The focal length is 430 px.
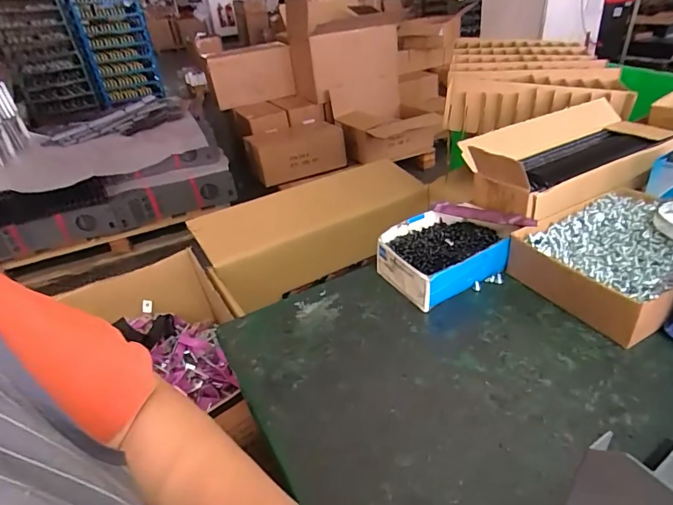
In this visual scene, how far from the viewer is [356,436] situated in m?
0.36

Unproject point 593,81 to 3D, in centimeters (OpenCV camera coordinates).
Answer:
(47.8, -31.8, 77.3)

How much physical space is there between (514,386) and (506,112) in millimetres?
590

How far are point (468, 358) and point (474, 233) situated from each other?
0.20 metres

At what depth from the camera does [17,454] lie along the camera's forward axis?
0.19 meters

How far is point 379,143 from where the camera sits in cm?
237.1

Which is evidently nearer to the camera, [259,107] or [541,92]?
[541,92]

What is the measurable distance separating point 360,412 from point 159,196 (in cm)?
197.6

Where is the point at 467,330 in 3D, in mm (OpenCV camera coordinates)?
(139, 83, 447)

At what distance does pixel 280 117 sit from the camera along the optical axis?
261.2 centimetres

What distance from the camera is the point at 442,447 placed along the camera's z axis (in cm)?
34.4

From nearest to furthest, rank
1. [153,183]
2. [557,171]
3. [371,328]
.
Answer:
1. [371,328]
2. [557,171]
3. [153,183]

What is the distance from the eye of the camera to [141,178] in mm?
2076

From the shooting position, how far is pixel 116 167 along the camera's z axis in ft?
6.89

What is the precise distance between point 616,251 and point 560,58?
2.124 ft

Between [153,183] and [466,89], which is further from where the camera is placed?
[153,183]

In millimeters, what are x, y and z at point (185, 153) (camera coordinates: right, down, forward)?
(-734, -484, 2138)

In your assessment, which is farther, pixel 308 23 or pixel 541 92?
pixel 308 23

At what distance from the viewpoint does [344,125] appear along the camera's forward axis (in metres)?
2.46

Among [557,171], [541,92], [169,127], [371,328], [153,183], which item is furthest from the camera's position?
[169,127]

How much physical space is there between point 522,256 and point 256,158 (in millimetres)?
2109

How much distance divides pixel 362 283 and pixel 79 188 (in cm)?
185.6

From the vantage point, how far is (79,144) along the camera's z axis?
216.4 centimetres
